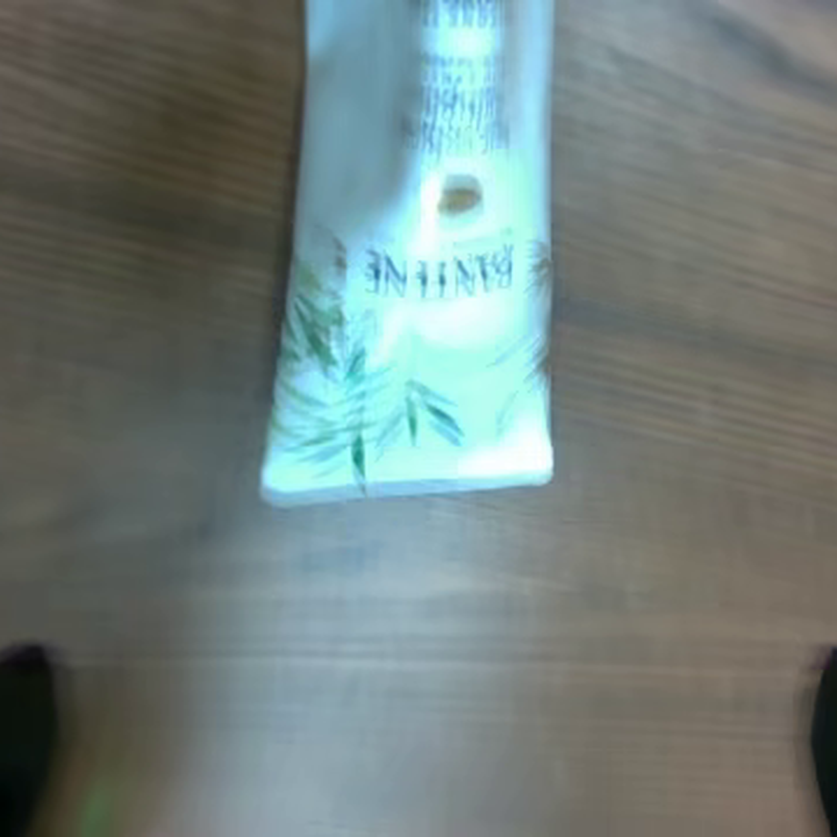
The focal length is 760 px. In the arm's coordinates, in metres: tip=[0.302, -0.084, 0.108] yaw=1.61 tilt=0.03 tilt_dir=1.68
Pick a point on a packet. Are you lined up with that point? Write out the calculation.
Packet: pixel (412, 373)
Going straight down, the gripper lands at: (410, 409)
Offset right in the picture ≈ 0.000 m
Offset up in the picture ≈ 0.009 m
Picture right, in the arm's axes = (cos(yaw), sin(yaw)) = (cos(1.61), sin(1.61)) = (-0.039, 0.999)
Picture up, in the arm's axes = (-sin(yaw), cos(yaw)) = (-0.999, -0.039)
Move = offset right × picture right + offset up × picture up = 0.000 × (-0.039, 0.999) + 0.009 × (-0.999, -0.039) = (-0.009, 0.000) m
Target = tip + move = (0.302, -0.084) + (-0.009, 0.000) = (0.293, -0.084) m
Length of the move = √((-0.009)² + 0.000²) = 0.009 m
Lined up (within 0.02 m)? 0.009 < 0.02, so yes
